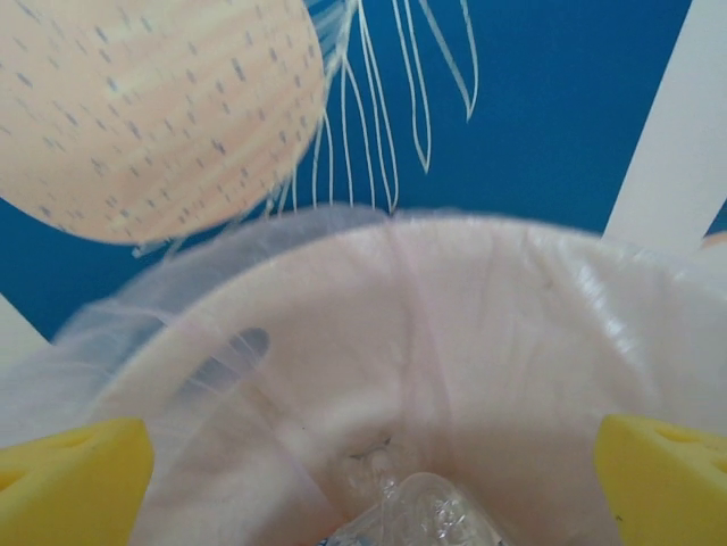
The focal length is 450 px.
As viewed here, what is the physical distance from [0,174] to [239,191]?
10.9cm

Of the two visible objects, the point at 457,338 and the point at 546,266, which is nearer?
the point at 546,266

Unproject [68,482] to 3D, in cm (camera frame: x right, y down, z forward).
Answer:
(-4.7, 3.4, 7.1)

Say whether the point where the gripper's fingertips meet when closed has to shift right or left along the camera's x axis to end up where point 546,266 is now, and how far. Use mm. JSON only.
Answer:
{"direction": "right", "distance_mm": 80}

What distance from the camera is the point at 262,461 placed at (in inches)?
9.58

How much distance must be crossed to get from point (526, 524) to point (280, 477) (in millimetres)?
185

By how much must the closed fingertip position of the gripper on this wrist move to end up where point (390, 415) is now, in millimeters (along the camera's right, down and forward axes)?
(15, 57, 193)

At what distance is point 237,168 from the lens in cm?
24.0

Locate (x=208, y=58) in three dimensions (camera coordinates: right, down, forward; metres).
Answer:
(-0.070, -0.097, 0.201)

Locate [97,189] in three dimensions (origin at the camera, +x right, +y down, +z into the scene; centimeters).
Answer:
(-13.6, -4.2, 22.5)

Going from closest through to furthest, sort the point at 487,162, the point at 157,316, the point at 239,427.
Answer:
the point at 157,316, the point at 239,427, the point at 487,162

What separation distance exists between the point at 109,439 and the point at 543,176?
0.301 metres

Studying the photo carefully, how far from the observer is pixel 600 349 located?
0.207m

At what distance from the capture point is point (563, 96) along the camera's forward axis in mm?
269

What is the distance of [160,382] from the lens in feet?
0.561

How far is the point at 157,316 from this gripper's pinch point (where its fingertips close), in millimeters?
113

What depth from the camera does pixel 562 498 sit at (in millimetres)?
289

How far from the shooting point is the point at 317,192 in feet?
0.868

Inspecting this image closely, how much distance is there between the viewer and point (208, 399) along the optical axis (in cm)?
19.7

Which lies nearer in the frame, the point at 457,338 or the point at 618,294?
the point at 618,294

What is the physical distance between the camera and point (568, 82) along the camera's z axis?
0.264 meters

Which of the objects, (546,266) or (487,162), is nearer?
(546,266)

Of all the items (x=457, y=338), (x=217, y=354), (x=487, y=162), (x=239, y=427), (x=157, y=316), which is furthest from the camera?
(x=487, y=162)

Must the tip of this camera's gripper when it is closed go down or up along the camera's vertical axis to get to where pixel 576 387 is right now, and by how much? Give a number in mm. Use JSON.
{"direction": "down", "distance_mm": 24}

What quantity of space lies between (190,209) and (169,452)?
12.9 centimetres

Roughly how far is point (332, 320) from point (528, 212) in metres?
0.184

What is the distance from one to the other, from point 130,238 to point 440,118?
0.188m
